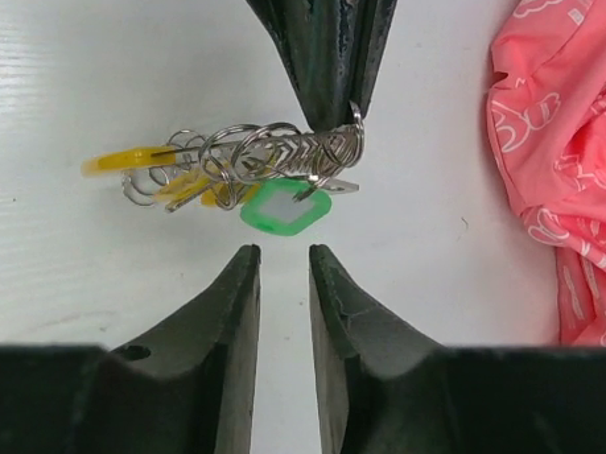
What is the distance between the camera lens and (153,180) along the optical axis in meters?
0.25

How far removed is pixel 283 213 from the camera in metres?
0.16

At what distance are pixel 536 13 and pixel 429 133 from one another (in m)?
0.11

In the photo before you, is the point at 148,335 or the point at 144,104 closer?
the point at 148,335

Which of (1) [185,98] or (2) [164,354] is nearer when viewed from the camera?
(2) [164,354]

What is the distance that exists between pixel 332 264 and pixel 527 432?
0.307 ft

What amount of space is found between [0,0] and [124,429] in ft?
0.80

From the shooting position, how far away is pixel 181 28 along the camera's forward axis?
258 millimetres

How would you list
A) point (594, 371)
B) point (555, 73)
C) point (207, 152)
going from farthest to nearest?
point (555, 73) → point (207, 152) → point (594, 371)

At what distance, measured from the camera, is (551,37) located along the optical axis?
34.2 cm

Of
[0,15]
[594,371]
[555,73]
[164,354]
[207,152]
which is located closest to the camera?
[594,371]

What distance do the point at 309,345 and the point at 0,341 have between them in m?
0.16

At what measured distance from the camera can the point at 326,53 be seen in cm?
11.7

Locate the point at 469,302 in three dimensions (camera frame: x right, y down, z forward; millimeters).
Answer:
(115, 52, 361)

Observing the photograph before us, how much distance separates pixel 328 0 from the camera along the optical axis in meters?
0.10

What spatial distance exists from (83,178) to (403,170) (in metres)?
0.19

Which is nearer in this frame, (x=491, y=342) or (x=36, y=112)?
(x=36, y=112)

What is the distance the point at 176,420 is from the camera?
0.05 metres

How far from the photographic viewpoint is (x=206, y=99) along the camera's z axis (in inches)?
10.46

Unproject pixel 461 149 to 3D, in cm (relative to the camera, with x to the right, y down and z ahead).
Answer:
(10.9, -5.3, 35.5)

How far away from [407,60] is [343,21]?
0.24 m

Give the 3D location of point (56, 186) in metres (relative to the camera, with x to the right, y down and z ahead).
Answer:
(-0.113, -0.019, 0.233)

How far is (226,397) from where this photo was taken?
75mm
